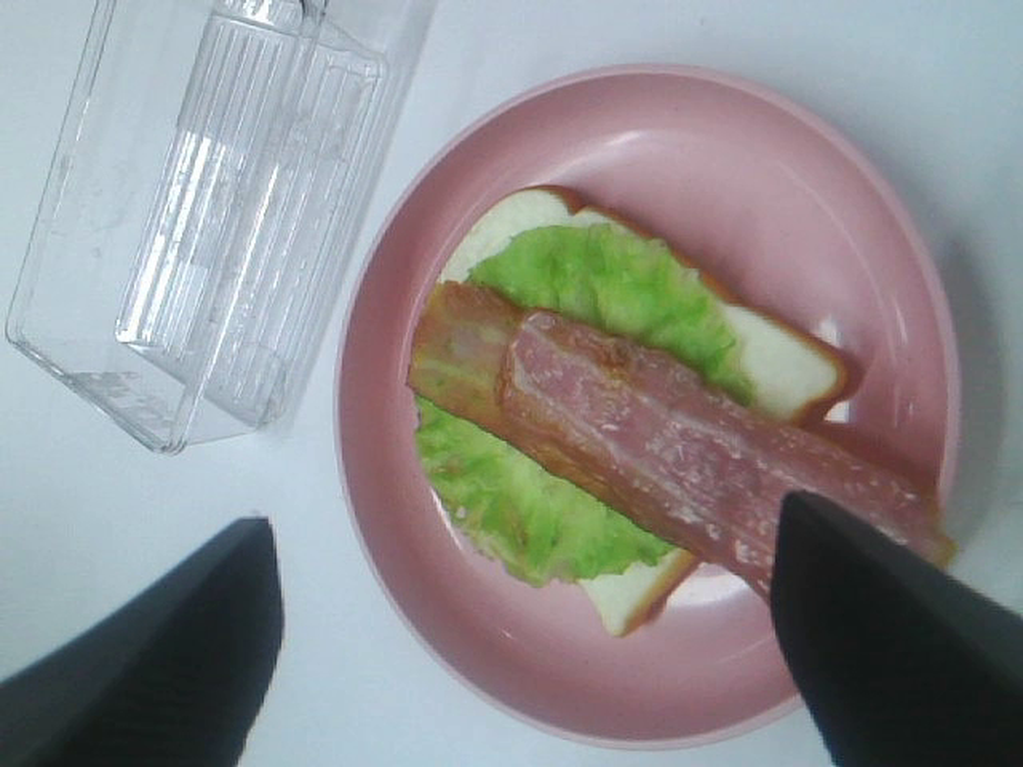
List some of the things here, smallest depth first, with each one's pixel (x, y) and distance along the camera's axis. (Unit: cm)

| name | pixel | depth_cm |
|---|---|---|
| white bread slice | [790, 371] | 22.6 |
| bacon strip | [622, 421] | 24.3 |
| pink plate | [774, 203] | 24.4 |
| green lettuce leaf | [541, 526] | 25.9 |
| clear plastic container | [216, 163] | 38.3 |

